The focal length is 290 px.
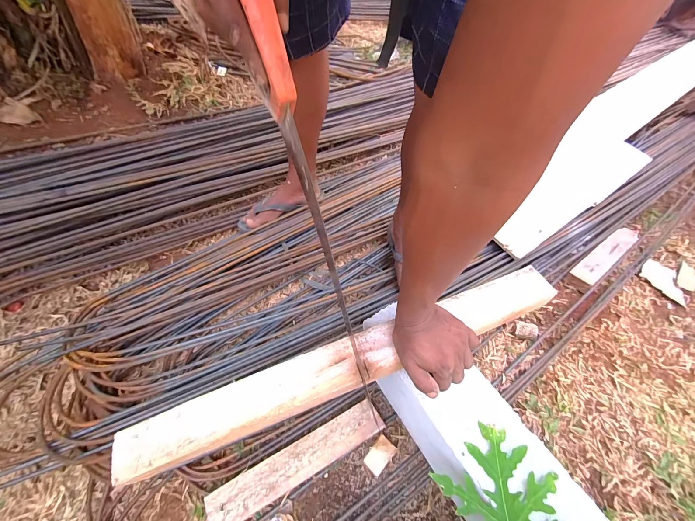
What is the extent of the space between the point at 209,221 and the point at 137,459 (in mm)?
672

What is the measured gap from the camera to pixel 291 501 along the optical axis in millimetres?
522

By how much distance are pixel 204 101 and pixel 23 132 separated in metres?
0.570

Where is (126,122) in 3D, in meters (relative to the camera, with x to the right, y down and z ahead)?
(-0.776, -0.487, 1.034)

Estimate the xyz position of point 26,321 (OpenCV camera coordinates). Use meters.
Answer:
(-0.790, 0.149, 0.722)

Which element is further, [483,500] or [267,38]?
[483,500]

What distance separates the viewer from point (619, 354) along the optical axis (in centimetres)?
68.9

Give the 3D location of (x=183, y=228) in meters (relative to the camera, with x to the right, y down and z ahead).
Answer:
(-0.491, -0.095, 0.880)

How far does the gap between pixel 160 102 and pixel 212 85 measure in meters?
0.235

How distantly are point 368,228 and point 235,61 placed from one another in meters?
1.104

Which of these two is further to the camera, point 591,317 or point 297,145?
point 591,317

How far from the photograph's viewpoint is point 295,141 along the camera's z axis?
31.8 centimetres

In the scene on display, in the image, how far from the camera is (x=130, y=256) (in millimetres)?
815

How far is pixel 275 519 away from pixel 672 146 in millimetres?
1770

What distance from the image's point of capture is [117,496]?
1.744ft

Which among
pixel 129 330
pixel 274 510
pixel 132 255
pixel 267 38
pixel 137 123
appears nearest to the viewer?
pixel 267 38

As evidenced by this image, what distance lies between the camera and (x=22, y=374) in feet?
2.052

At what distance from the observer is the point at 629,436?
1.885ft

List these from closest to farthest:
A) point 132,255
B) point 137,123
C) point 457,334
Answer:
point 457,334 → point 132,255 → point 137,123

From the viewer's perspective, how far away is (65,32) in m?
0.982

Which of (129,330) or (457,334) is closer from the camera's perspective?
(457,334)

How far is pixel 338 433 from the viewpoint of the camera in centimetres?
54.7

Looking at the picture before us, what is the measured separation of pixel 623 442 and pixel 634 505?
99 millimetres
